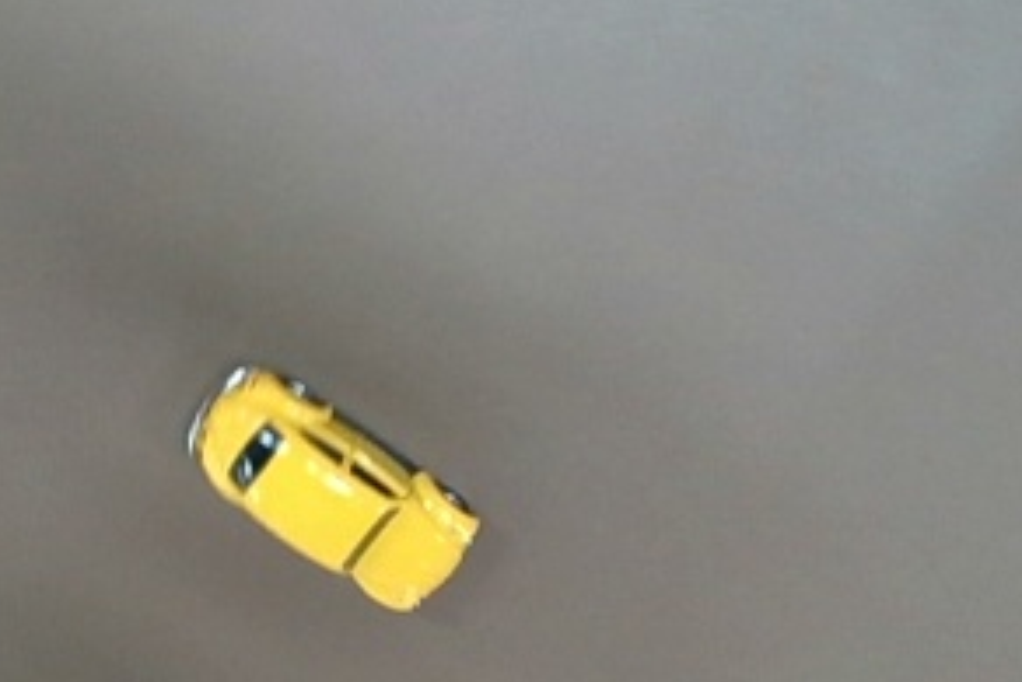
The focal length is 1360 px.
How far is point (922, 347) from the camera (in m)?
0.481
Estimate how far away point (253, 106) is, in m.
0.473
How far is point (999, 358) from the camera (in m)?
0.480
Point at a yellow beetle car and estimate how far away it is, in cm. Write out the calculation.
Location: (281, 456)
Endpoints: (208, 403), (451, 574)
Apparent span = √((451 − 208)² + (574 − 403)²) = 297 px
True span ≈ 10.7 cm
Distance = focal length × true span / apparent span = 1360 × 10.7 / 297 = 49.0 cm
